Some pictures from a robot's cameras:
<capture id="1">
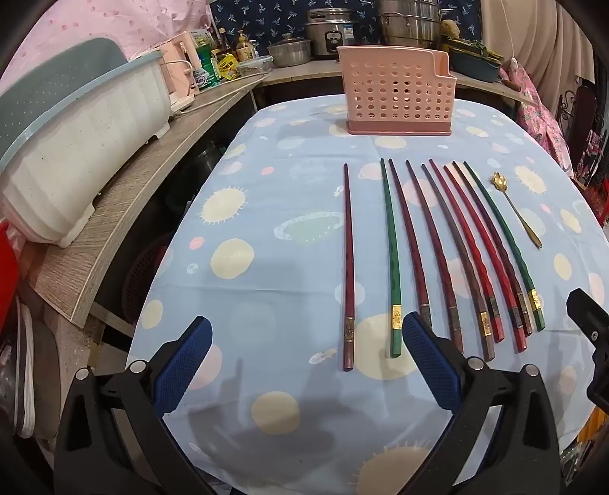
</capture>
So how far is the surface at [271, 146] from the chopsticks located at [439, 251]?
30.2 centimetres
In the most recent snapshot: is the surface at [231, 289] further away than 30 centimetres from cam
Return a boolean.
false
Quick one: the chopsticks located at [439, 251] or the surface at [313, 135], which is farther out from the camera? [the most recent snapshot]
the surface at [313, 135]
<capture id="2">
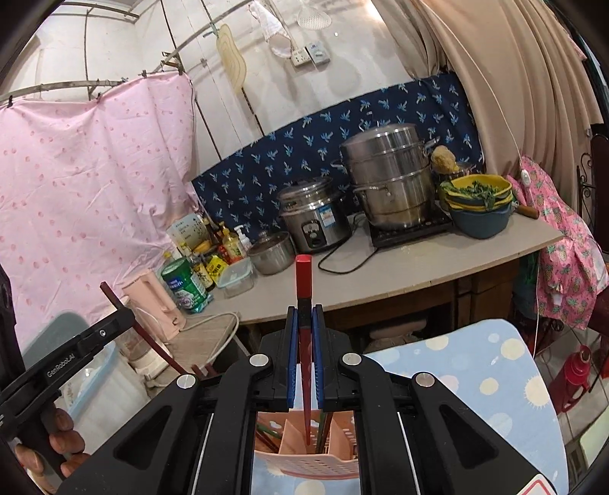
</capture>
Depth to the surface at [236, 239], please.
108.7 centimetres
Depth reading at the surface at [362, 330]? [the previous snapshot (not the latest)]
16.3 centimetres
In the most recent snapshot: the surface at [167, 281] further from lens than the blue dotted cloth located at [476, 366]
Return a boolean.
true
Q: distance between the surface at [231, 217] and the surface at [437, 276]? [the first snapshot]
22.9 centimetres
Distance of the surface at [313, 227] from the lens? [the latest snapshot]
85.1 centimetres
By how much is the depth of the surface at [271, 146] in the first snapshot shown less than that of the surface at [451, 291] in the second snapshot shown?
30.2 centimetres
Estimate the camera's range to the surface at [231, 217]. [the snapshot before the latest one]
26.7 centimetres
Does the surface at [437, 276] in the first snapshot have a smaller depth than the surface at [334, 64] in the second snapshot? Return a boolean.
true
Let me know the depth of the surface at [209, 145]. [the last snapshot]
114.8 centimetres
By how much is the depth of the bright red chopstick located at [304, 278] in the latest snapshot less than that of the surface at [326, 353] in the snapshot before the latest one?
5.1 centimetres
